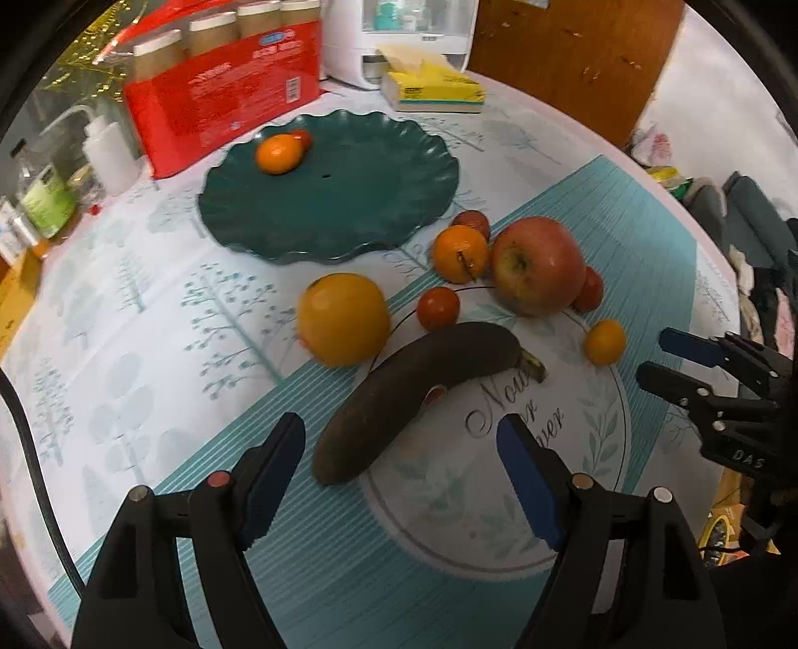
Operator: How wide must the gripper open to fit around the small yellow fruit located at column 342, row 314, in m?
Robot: About 0.049 meters
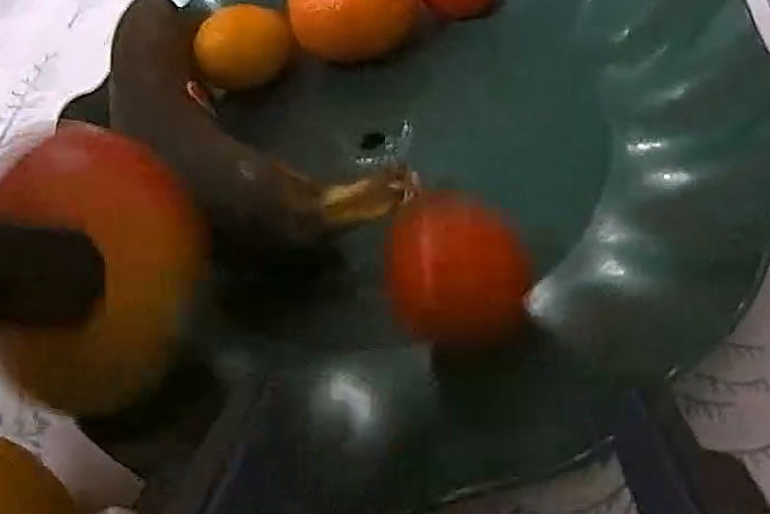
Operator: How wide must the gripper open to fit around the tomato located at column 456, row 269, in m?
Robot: About 0.033 meters
